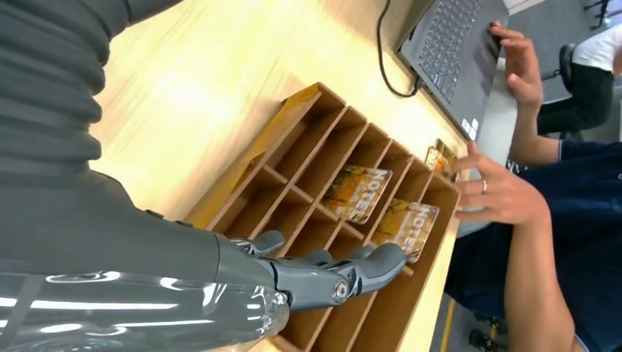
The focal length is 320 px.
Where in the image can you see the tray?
[293, 140]

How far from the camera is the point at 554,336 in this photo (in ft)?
1.497
